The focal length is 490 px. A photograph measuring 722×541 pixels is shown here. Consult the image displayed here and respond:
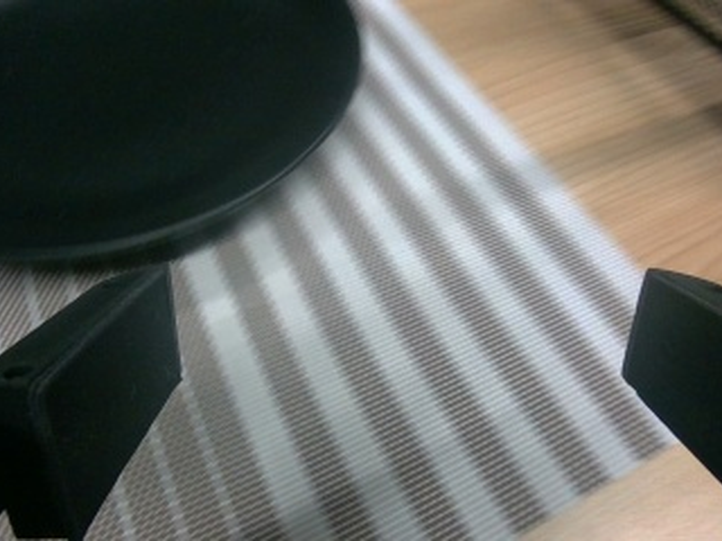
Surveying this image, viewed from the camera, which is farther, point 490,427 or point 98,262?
point 98,262

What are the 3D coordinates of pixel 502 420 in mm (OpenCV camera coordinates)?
(43, 46, 151)

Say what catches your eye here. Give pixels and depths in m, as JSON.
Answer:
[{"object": "plate", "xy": [104, 111], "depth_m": 0.199}]

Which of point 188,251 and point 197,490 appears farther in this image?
point 188,251

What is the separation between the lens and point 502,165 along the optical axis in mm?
206

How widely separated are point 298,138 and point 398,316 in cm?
7.3

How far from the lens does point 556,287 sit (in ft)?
0.578

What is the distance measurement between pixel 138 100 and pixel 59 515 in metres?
0.185

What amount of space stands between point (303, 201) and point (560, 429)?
120mm

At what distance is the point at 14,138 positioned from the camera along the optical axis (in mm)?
189

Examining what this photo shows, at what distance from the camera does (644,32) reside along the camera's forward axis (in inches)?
10.30

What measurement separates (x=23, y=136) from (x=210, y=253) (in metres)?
0.094

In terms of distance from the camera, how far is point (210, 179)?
173mm

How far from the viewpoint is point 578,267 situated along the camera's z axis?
181mm

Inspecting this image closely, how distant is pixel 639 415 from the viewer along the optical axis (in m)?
0.154

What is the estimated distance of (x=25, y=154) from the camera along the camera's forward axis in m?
0.185

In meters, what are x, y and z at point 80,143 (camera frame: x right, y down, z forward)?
(-0.111, -0.050, 0.190)

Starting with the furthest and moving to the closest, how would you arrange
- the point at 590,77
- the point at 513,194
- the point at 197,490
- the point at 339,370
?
the point at 590,77 > the point at 513,194 > the point at 339,370 > the point at 197,490
